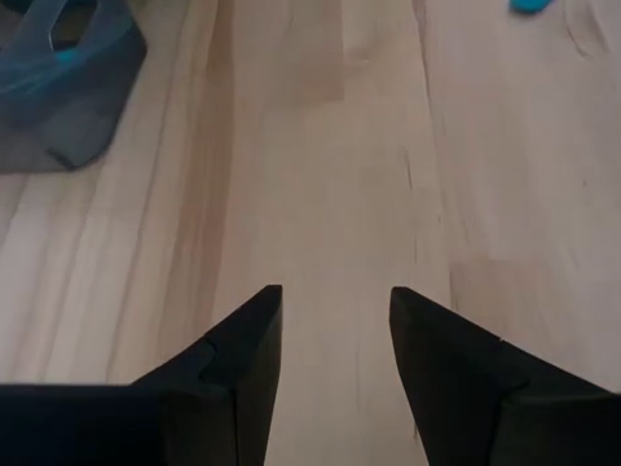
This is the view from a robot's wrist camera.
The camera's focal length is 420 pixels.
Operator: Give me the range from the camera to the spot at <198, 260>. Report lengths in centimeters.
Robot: Around 21.5 cm.
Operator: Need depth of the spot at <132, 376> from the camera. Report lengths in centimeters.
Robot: Around 19.5 cm.
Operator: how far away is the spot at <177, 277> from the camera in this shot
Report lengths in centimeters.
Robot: Around 21.3 cm.
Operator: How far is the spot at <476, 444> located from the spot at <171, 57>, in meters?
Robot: Around 0.303 m.
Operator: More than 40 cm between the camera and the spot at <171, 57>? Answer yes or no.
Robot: No.
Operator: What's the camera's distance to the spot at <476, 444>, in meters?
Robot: Around 0.066 m.
